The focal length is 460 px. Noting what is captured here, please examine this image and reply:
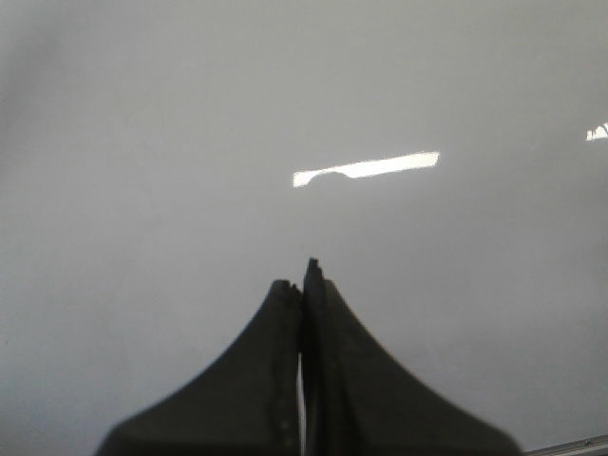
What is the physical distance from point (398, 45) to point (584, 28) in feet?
0.596

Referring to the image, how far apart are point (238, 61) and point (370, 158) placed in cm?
15.1

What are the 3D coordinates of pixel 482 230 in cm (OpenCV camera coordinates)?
(16.6, 2.2, 43.9)

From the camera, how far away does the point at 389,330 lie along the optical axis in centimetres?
43.1

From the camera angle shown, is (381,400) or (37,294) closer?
(381,400)

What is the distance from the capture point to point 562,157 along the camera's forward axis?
445mm

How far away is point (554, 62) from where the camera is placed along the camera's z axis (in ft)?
1.470

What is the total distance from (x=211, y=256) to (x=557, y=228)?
0.324m

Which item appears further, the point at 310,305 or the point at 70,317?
the point at 70,317

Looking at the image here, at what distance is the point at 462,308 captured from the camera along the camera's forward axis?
43.6cm

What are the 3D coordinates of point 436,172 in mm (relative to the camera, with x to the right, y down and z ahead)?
(124, -32, 438)

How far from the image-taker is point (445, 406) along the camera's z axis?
0.066m

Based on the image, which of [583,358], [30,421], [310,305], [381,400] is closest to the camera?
[381,400]

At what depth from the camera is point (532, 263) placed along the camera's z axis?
0.440m

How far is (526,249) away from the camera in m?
0.440

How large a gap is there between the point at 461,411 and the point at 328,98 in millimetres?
392

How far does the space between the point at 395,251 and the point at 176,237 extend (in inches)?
7.93

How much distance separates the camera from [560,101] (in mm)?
447

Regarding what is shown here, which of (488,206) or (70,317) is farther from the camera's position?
(488,206)

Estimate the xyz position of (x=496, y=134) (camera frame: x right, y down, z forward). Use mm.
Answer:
(181, -69, 443)

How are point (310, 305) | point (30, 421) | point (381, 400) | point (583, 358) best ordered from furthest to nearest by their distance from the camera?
point (583, 358) > point (30, 421) > point (310, 305) > point (381, 400)

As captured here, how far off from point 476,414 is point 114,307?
34.4 cm

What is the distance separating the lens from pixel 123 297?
0.416 metres
